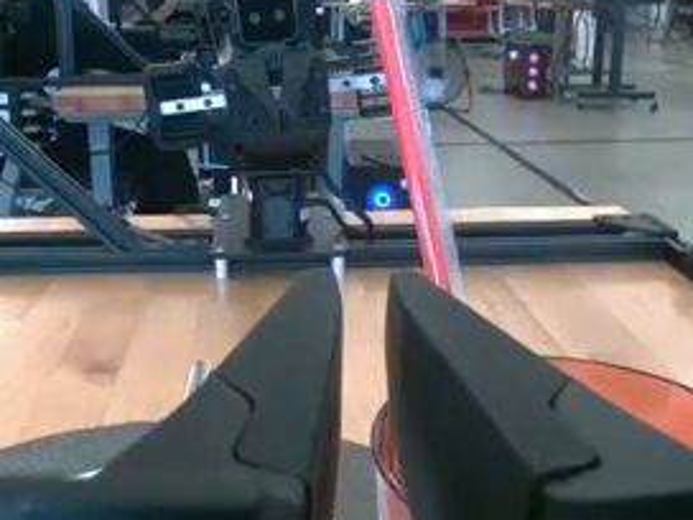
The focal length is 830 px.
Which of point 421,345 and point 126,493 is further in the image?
point 421,345

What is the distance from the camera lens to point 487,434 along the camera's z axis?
7.3 cm

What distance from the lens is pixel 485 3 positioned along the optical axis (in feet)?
13.67

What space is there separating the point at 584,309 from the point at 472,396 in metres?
0.57

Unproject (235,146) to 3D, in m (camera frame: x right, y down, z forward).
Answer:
(-0.082, -0.084, 0.606)

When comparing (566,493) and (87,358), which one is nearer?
(566,493)

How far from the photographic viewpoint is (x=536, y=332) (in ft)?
1.94

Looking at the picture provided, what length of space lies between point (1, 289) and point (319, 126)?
283 mm

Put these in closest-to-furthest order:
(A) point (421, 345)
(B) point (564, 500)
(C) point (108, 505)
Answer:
(C) point (108, 505) < (B) point (564, 500) < (A) point (421, 345)

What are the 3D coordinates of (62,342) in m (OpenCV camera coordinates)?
(-0.191, 0.055, 0.551)

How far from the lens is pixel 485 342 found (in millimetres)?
86

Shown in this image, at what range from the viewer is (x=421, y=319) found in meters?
0.09

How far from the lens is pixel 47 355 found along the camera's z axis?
0.54m

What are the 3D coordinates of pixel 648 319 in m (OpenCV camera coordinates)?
(0.210, 0.040, 0.605)

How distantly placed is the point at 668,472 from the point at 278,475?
0.03 metres

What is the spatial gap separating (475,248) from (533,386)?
634mm

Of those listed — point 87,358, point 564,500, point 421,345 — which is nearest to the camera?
point 564,500

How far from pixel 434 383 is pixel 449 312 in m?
0.01

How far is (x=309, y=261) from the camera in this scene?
681 millimetres

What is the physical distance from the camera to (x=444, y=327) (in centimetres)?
8.9

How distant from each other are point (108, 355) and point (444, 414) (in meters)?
0.48

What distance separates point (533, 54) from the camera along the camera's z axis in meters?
4.22

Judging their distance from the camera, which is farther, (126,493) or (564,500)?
(564,500)
